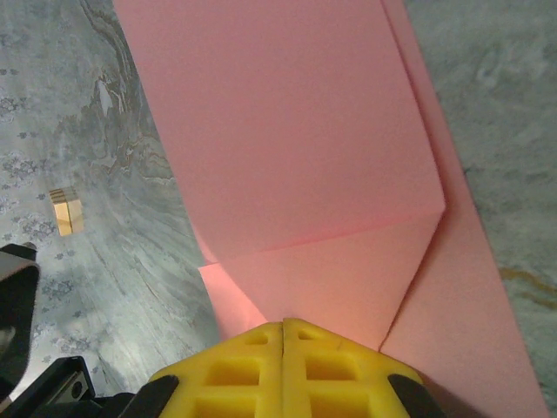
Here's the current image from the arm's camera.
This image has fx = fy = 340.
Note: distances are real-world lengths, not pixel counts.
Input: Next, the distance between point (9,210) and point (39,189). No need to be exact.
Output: Roughly 6 cm.
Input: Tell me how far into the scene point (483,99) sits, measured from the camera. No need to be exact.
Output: Maybe 5 cm.
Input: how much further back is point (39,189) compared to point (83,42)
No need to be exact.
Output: 43 cm, approximately.
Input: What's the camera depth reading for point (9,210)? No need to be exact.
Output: Maybe 59 cm.
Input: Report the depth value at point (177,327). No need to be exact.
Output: 18 cm from the camera.
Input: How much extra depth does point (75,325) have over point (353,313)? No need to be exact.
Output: That's about 56 cm.
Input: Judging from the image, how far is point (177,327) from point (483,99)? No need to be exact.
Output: Approximately 18 cm.
